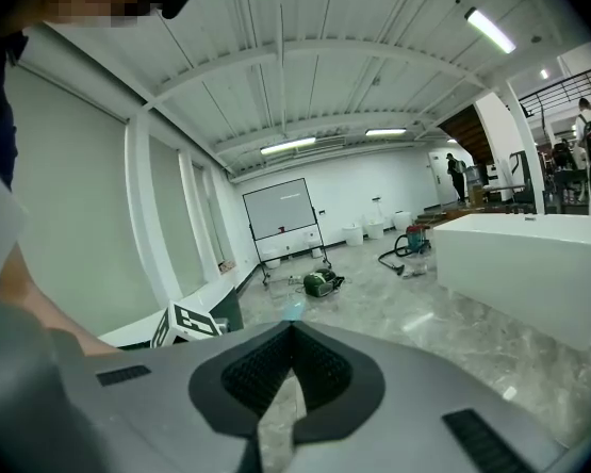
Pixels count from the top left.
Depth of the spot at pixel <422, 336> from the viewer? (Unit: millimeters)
856 millimeters
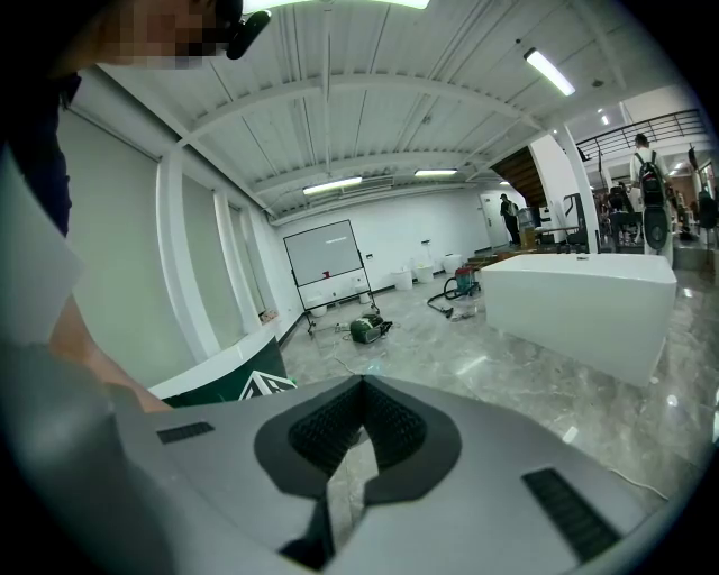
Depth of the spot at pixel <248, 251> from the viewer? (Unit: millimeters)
2824 millimeters
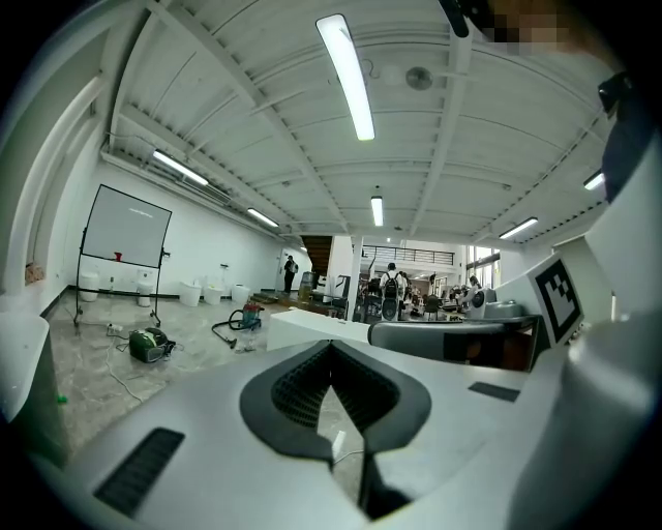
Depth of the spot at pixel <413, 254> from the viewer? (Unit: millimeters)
7926 millimeters
